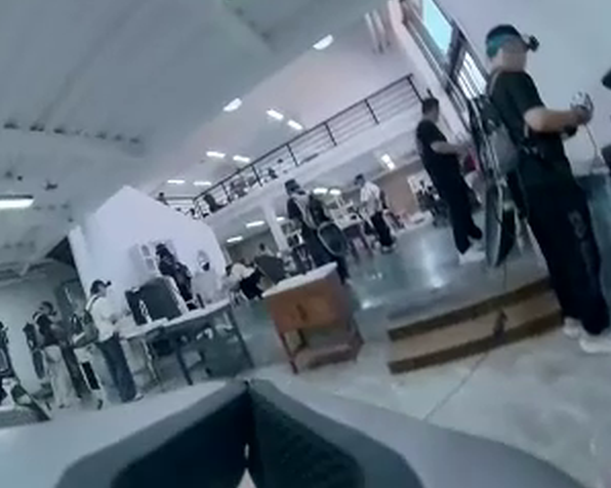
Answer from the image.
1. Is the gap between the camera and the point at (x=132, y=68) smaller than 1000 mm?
No
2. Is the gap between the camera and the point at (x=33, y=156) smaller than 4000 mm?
Yes
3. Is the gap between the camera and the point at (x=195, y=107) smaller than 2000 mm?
No
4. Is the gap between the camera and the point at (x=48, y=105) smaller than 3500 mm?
Yes
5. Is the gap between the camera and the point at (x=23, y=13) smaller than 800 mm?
No
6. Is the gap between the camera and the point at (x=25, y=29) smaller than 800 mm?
No
